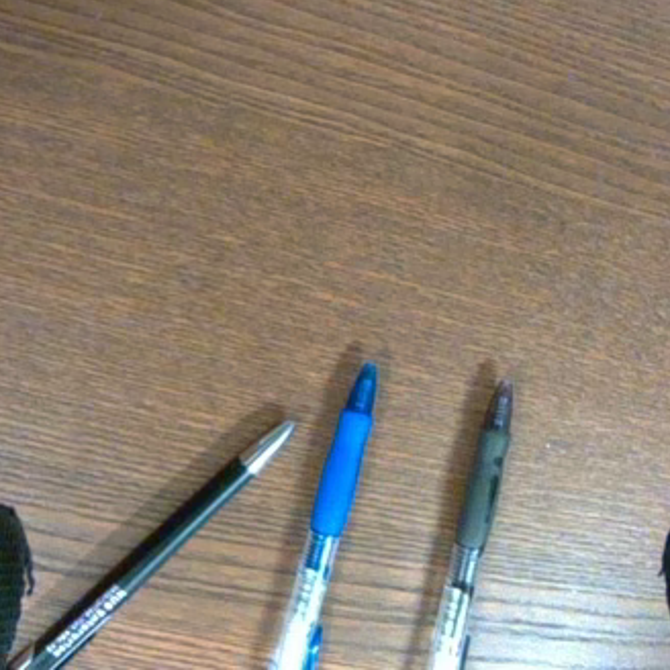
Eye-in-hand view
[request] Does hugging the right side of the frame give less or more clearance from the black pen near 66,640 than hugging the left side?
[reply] more
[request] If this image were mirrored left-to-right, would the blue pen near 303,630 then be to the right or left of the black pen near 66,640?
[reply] left
